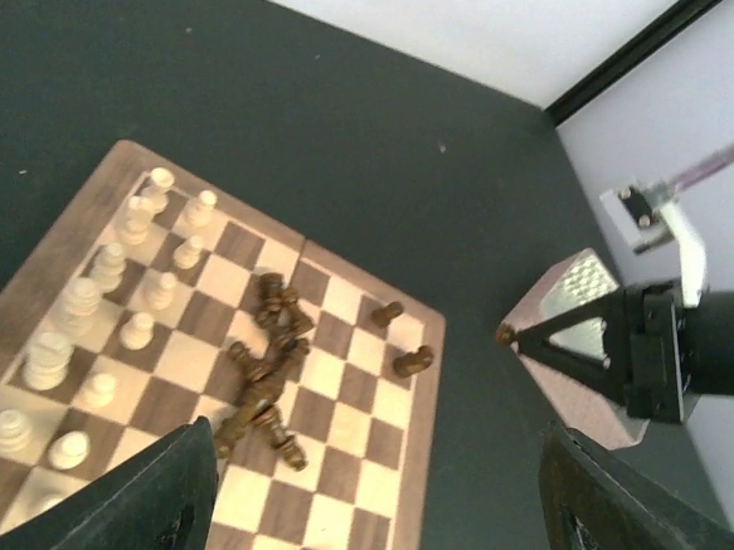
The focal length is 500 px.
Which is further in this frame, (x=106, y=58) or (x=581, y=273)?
(x=581, y=273)

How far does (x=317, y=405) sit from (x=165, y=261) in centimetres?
13.6

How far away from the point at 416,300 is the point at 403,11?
39.6 centimetres

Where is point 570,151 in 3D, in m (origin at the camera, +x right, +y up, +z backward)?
(0.357, 0.216, -0.855)

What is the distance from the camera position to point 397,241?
47.8cm

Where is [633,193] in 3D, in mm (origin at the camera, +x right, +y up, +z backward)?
(145, 44, -264)

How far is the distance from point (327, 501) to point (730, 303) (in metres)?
0.25

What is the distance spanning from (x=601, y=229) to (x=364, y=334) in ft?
1.74

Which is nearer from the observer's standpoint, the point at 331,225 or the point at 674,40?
the point at 331,225

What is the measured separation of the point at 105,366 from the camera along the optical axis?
10.58 inches

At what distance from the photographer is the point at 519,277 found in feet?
1.87

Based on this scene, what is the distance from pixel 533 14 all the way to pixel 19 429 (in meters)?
0.72

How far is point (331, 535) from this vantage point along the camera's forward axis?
0.974ft

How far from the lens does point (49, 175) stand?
321mm

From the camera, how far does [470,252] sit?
1.759ft

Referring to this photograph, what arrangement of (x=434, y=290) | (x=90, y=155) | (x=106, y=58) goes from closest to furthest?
(x=90, y=155)
(x=106, y=58)
(x=434, y=290)

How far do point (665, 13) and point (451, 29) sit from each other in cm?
33.3

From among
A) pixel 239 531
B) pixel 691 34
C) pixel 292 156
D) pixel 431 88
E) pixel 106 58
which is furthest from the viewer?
pixel 691 34

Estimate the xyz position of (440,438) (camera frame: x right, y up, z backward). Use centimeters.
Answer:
(6.1, -13.6, -40.6)

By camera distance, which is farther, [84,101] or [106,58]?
[106,58]

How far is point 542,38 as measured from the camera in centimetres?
70.7

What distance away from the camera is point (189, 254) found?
30.8 centimetres

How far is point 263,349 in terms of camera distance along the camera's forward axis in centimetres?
32.5
